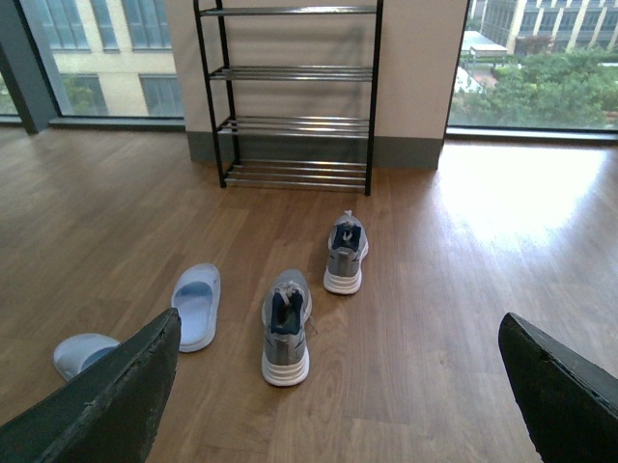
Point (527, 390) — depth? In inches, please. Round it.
Its depth is about 3 inches.
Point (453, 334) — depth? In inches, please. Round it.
Its depth is about 31 inches.
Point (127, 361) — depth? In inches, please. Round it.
Its depth is about 3 inches.
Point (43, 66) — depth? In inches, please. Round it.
Its depth is about 75 inches.
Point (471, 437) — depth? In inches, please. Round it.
Its depth is about 24 inches.
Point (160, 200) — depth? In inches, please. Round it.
Its depth is about 50 inches.
